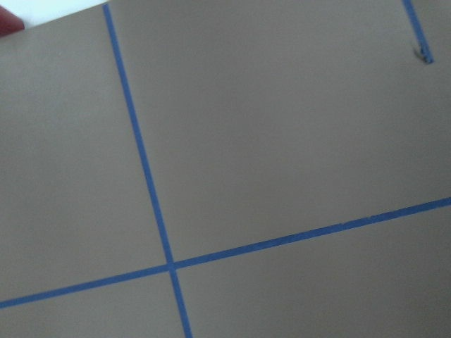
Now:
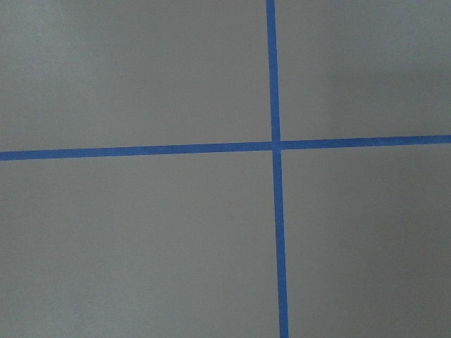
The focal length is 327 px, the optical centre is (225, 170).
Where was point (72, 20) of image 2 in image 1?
out of view
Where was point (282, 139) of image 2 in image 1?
[175, 260]
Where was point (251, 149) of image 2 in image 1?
[153, 273]
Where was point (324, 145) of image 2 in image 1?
[211, 258]
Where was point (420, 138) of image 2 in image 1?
[292, 236]
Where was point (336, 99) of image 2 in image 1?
[213, 217]
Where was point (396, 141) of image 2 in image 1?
[271, 243]
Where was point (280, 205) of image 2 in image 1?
[185, 317]
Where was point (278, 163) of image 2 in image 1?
[177, 281]
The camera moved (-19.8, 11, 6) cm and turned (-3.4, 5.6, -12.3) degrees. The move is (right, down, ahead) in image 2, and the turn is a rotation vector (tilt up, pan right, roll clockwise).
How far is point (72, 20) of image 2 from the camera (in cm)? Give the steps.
Same point in image 1: out of view, so can't triangulate
Depth ≈ 38.4 cm
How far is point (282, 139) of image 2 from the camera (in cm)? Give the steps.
Same point in image 1: (175, 260)
Lens distortion: small
With the camera's turn undone = (175, 260) rotated by (3.4, -5.6, 12.3) degrees = (127, 225)
Disparity in x = 127 − 282 = -155 px
Pixels from centre = 127 − 225 = -98 px
Depth = (focal length × move right − pixels from centre × move ahead) ÷ disparity = (327 × (-19.8) − (-98) × 6) ÷ (-155) = (-6474.6 − (-588)) ÷ (-155) = -5886.6 ÷ (-155) = 38.0 cm
